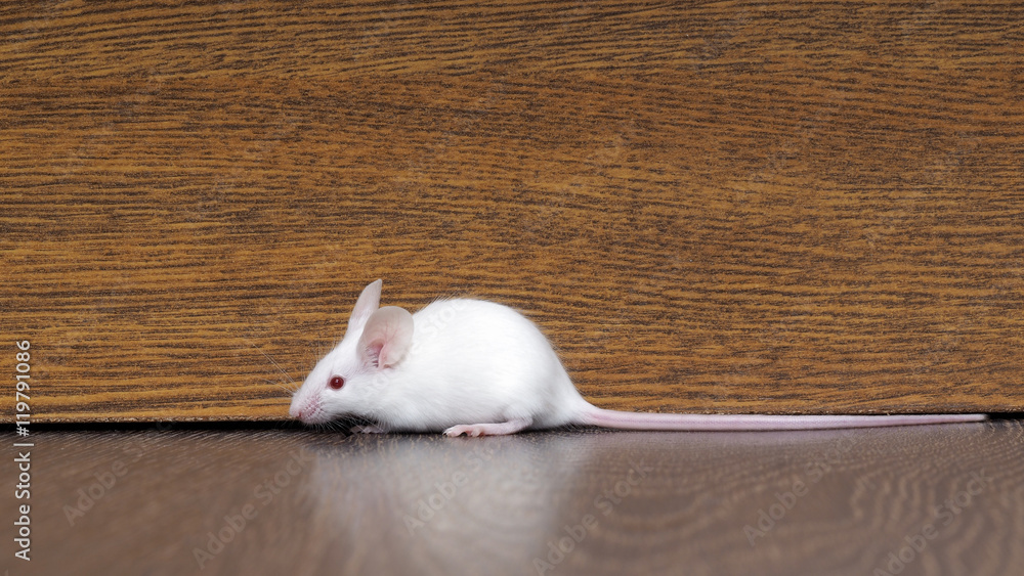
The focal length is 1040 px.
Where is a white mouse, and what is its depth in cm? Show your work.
Pixel: (483, 378)
Opposite edges: (320, 362), (980, 418)
Apparent size = √((980 − 320)² + (418 − 362)²) = 662 px
Physical size ≈ 16.0 cm
Distance from the camera = focal length × physical size / apparent size = 1040 × 16.0 / 662 = 25.1 cm
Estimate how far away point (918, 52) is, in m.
0.292
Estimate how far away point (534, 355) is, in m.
0.247
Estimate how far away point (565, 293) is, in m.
0.289
